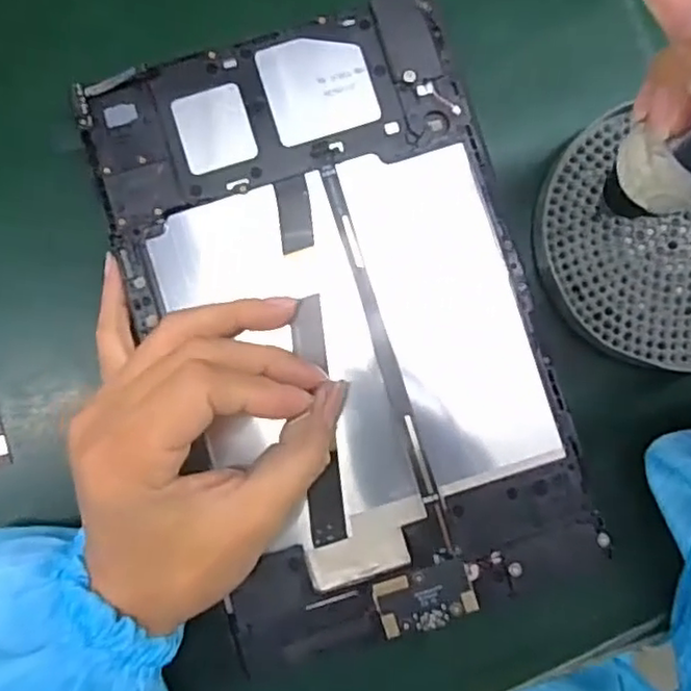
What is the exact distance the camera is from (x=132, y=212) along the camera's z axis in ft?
0.873

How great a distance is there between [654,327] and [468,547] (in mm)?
122

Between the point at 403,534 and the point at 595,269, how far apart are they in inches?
5.40

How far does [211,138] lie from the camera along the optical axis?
271mm

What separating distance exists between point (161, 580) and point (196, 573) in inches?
0.44

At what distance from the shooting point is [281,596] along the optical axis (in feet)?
0.879

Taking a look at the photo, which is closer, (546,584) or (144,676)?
(144,676)

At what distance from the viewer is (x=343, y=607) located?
0.881 ft

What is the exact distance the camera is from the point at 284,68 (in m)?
0.272

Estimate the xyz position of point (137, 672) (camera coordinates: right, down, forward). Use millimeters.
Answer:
(-71, 112, 242)

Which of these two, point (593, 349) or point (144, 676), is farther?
point (593, 349)

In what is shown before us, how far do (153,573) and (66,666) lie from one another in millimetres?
43

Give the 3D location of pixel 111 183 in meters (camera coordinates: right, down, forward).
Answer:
(-0.092, -0.064, 0.268)

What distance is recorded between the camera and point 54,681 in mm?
231

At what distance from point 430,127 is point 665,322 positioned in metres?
0.130

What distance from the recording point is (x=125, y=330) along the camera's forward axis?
10.69 inches

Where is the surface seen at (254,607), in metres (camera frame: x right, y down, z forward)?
(-0.035, 0.100, 0.268)

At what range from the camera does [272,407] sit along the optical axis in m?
0.231

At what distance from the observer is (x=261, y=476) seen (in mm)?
236

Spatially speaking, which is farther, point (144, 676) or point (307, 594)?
point (307, 594)

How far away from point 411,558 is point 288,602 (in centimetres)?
5.0
